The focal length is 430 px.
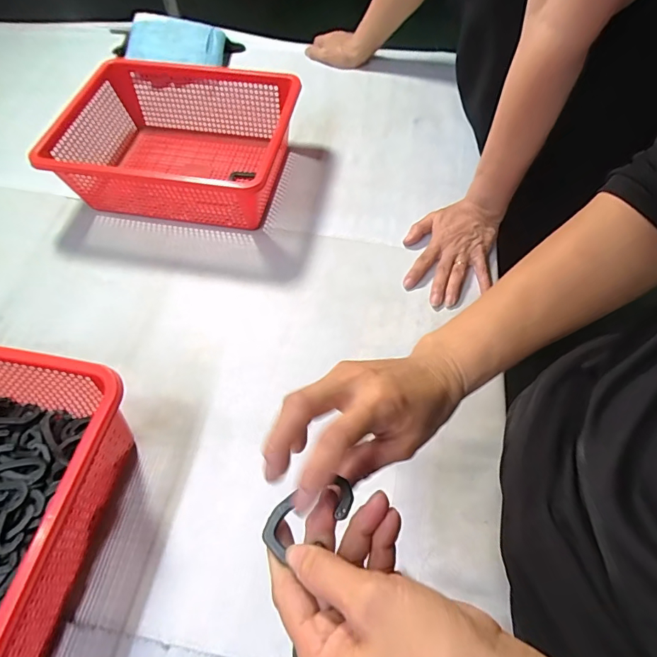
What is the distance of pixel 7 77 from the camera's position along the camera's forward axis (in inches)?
32.02

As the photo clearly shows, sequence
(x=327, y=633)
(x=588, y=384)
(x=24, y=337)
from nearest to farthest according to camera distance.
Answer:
(x=327, y=633) → (x=588, y=384) → (x=24, y=337)

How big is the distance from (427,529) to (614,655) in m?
0.166

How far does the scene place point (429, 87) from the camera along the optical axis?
0.783 m

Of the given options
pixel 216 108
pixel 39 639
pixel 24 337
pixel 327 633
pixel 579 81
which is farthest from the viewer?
pixel 216 108

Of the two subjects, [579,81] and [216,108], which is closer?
[579,81]

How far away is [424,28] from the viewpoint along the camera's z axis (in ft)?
2.572

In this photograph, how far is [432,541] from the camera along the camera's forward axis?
40.2 centimetres

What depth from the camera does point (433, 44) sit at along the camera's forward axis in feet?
2.737

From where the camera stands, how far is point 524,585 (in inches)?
11.71

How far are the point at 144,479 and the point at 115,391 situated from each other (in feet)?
0.402

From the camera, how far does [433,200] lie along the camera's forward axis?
0.641m

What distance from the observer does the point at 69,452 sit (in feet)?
1.335

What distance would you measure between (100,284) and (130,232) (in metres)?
0.091

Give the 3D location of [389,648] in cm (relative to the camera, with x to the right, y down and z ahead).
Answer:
(2.3, 12.3, 16.5)

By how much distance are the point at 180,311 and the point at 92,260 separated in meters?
0.159

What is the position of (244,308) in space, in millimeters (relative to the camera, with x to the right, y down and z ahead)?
(-105, -25, 536)

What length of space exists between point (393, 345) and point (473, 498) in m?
0.185

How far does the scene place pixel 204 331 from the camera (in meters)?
0.521

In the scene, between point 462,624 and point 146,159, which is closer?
point 462,624

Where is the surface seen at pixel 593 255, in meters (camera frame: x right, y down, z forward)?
(0.174, -0.048, 0.281)

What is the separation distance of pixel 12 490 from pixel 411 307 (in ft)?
1.482

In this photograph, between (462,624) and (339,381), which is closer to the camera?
(462,624)
